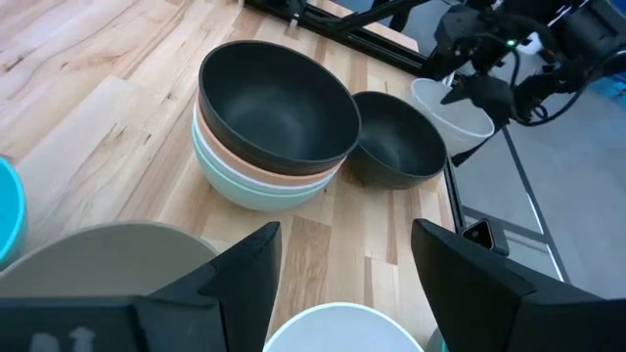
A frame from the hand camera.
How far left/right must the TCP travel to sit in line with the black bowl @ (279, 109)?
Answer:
Left: 5.2 centimetres.
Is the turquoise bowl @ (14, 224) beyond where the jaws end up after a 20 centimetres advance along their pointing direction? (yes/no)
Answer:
No.
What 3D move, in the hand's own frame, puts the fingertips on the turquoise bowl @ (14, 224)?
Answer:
Left: 21.2 centimetres; down: 4.5 centimetres; forward: 8.9 centimetres.
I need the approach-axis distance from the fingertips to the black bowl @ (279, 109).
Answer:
Around 25.8 centimetres.
